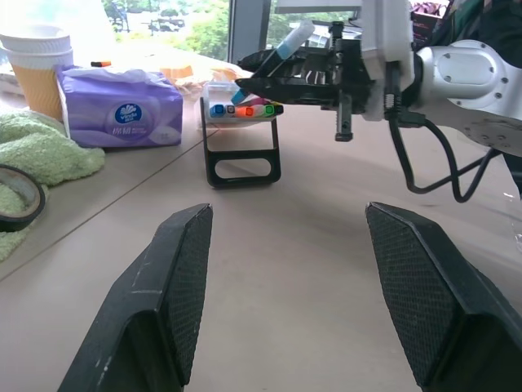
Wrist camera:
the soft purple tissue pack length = 11.8 centimetres.
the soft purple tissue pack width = 7.9 centimetres.
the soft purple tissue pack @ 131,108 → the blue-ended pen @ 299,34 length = 19.4 centimetres.
